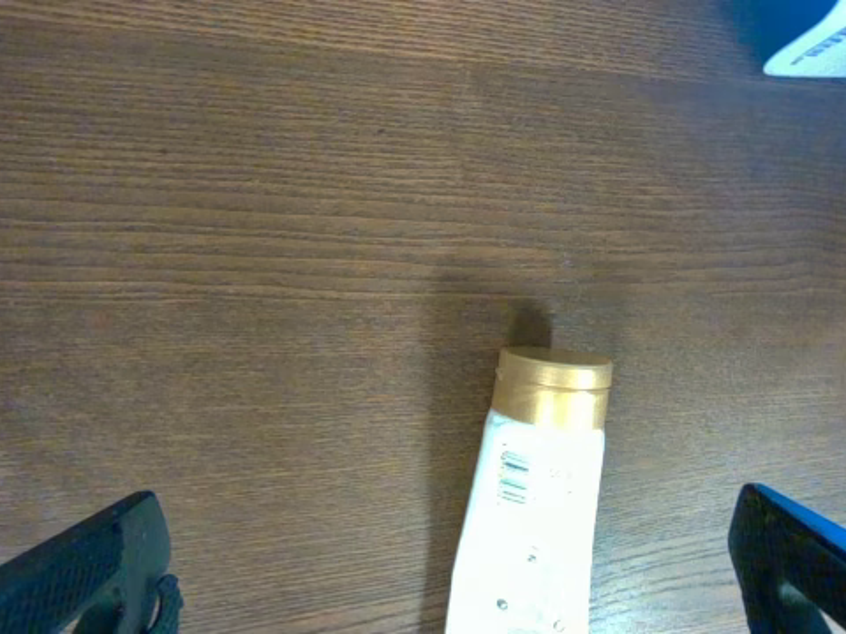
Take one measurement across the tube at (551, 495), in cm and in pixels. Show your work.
Actual span ≈ 5.1 cm
Opposite edges: (473, 488), (595, 500)
Apparent span = √((595 − 473)² + (500 − 488)²) = 123 px
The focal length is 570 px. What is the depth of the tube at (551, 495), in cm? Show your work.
Distance = focal length × actual span / apparent span = 570 × 5.1 / 123 = 23.6 cm
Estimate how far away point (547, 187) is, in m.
0.266
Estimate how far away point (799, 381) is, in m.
0.312
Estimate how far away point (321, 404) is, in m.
0.247
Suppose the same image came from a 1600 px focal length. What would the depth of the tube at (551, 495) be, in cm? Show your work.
Distance = focal length × actual span / apparent span = 1600 × 5.1 / 123 = 66.3 cm
